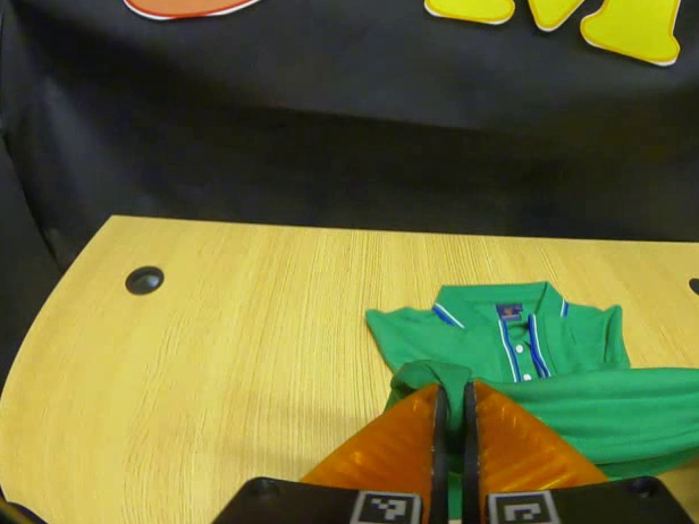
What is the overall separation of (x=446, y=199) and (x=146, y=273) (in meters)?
0.428

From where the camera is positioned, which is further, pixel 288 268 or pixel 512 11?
pixel 288 268

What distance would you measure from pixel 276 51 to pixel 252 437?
0.427 meters

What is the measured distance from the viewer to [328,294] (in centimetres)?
42.9

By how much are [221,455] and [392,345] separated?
206 mm

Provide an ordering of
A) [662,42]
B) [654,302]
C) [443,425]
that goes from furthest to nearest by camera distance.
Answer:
[654,302] → [662,42] → [443,425]

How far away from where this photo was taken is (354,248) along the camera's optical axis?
0.485m

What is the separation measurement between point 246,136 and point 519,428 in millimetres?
426

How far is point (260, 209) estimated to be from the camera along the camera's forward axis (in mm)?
478

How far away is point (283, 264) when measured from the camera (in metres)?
0.473

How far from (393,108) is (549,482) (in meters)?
0.397

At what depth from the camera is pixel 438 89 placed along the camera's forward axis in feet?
1.128

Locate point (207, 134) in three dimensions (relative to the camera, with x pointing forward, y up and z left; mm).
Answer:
(405, 172, 189)

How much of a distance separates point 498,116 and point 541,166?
96mm

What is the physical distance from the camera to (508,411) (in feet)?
0.356

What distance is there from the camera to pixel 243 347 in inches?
14.36

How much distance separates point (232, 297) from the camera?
428 millimetres

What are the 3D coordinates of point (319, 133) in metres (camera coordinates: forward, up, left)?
(0.395, 0.166, 0.042)

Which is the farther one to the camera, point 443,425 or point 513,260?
point 513,260

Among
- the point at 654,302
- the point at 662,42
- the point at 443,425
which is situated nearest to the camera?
the point at 443,425

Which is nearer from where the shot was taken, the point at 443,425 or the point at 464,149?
the point at 443,425

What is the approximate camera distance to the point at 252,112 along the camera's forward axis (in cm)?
38.3

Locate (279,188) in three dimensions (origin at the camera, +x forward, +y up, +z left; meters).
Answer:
(0.453, 0.103, 0.093)
